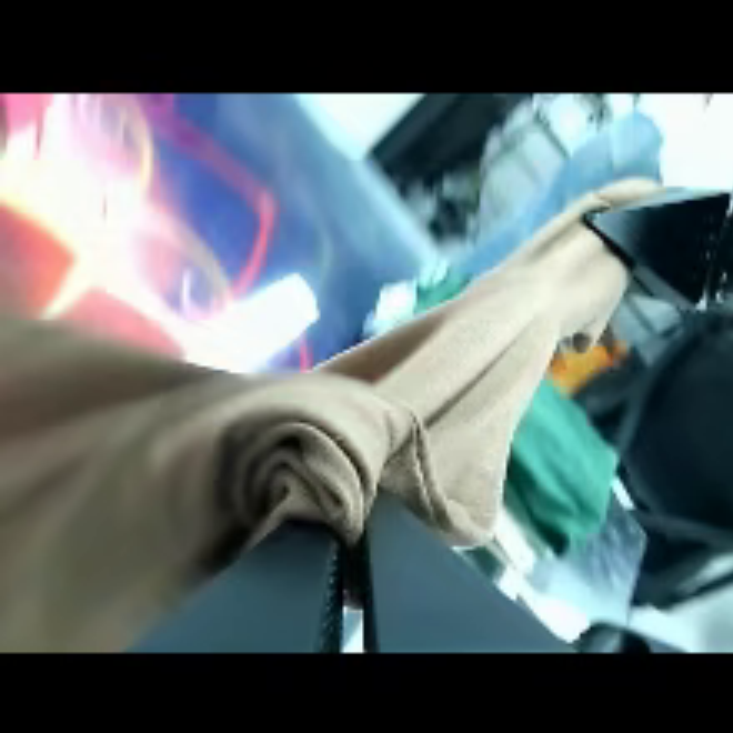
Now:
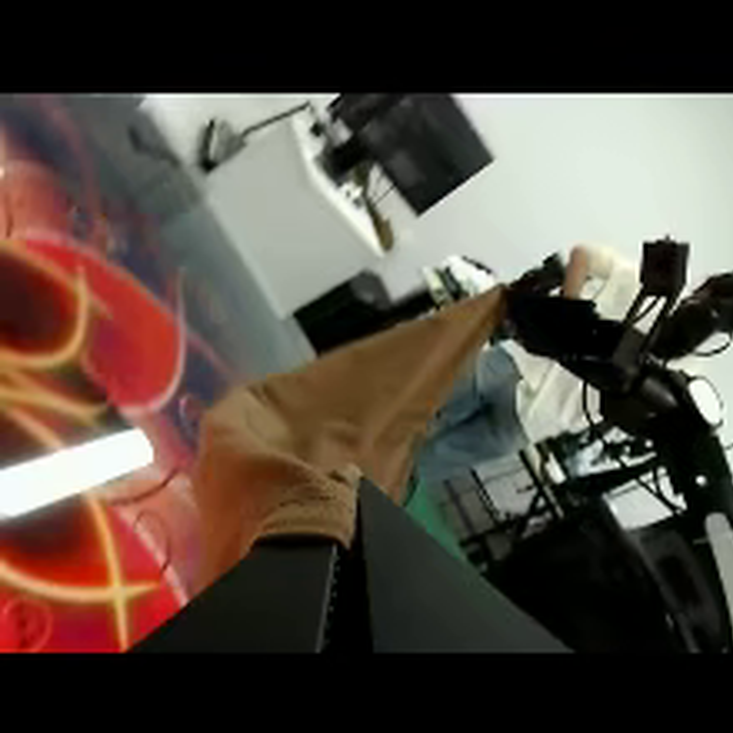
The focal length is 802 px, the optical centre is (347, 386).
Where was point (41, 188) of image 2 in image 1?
out of view
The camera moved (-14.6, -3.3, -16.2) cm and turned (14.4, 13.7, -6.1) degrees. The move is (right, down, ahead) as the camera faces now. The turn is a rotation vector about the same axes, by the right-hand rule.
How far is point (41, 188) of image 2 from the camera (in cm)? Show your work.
Match in image 1: out of view, so can't triangulate
Estimated depth ≈ 92.3 cm
